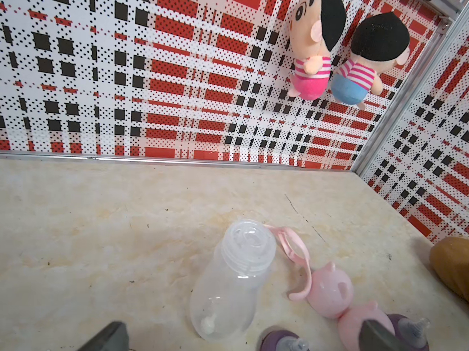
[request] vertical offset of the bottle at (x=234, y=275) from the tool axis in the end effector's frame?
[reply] 2.9 inches down
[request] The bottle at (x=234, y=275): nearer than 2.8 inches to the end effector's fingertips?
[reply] No
